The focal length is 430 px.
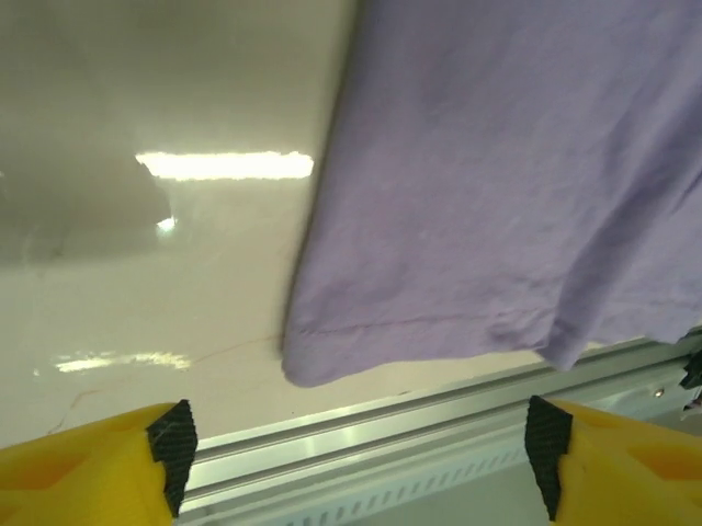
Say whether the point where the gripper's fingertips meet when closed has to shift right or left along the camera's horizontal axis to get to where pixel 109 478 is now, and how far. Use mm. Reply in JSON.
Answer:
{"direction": "left", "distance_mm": 38}

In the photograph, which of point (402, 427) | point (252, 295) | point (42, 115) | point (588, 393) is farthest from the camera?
point (588, 393)

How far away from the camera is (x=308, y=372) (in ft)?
0.52

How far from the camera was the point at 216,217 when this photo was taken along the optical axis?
4.70 inches

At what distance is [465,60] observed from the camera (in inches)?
4.59

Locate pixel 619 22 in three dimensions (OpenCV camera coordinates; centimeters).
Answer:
(8.0, -7.2, 12.7)

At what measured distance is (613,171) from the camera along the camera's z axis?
6.61 inches

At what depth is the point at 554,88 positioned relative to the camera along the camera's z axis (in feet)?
0.44

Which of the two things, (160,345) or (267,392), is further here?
(267,392)

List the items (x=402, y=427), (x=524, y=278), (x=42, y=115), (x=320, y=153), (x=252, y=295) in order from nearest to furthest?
(x=42, y=115)
(x=320, y=153)
(x=252, y=295)
(x=524, y=278)
(x=402, y=427)

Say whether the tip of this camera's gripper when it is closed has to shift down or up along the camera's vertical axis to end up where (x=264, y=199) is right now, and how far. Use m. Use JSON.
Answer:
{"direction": "up", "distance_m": 0.052}

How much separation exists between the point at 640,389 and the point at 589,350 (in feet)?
0.41

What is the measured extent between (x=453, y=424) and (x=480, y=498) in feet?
0.50

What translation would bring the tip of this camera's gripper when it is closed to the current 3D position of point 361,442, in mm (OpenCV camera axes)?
(4, 61, 135)

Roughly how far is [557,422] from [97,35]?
0.383 feet

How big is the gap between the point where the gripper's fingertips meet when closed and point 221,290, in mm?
65

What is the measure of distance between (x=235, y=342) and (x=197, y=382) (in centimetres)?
2.2

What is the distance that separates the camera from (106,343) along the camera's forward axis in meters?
0.13

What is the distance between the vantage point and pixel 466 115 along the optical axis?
0.417ft

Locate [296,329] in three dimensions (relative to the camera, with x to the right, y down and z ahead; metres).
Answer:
(-0.019, 0.023, 0.150)

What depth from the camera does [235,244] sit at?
5.00 inches

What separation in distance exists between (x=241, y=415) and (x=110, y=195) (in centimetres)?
10.8

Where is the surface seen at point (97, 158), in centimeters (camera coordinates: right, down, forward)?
(-5.9, -2.4, 9.8)

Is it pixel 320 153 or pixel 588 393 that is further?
pixel 588 393

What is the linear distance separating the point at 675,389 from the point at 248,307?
408mm

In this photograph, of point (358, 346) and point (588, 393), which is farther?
point (588, 393)

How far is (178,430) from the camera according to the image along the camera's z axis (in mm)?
87
